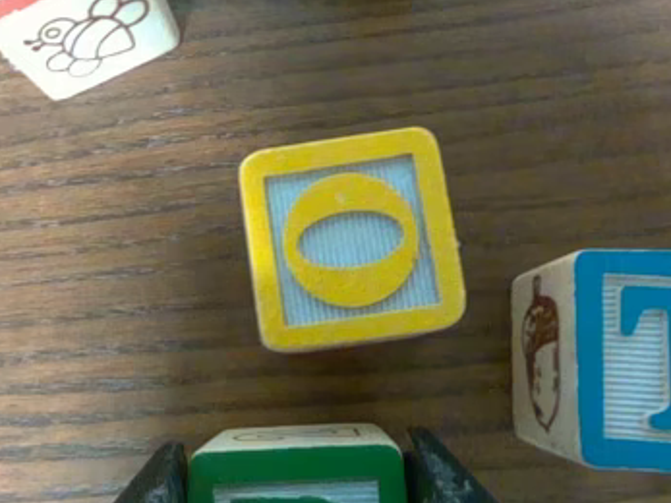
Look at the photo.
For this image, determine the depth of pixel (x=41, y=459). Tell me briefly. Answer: In camera coordinates, pixel (x=41, y=459) has a depth of 11.4 cm.
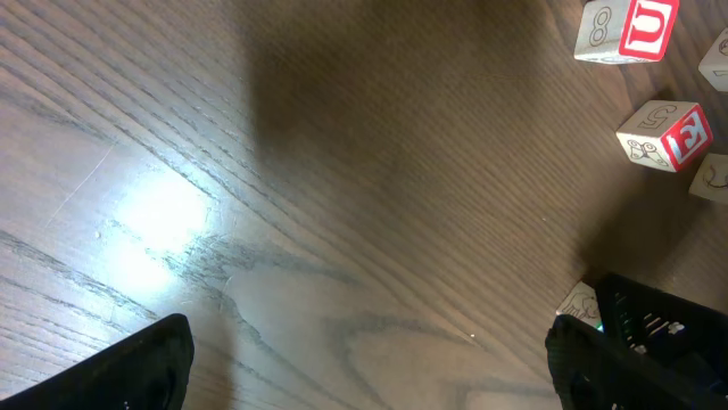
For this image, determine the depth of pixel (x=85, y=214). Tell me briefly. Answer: In camera coordinates, pixel (x=85, y=214) has a depth of 17.8 cm.
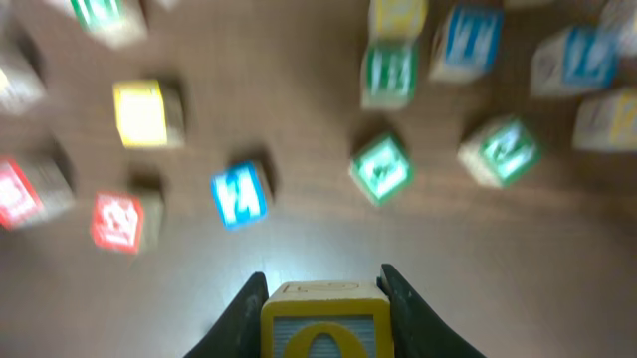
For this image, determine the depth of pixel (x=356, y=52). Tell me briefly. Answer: In camera coordinates, pixel (x=356, y=52) has a depth of 22.9 cm.
